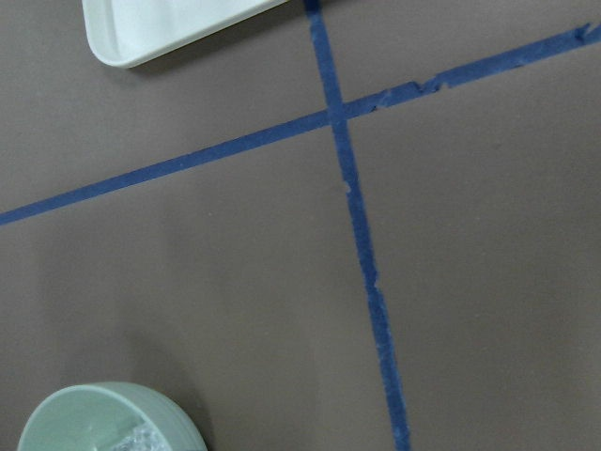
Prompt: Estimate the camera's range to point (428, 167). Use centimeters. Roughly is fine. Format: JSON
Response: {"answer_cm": 24}

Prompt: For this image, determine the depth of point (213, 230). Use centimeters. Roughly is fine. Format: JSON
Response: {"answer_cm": 29}

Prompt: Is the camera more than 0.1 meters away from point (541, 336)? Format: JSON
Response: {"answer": true}

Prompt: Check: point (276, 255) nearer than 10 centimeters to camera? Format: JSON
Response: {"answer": false}

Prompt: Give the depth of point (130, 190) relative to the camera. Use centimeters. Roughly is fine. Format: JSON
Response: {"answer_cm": 32}

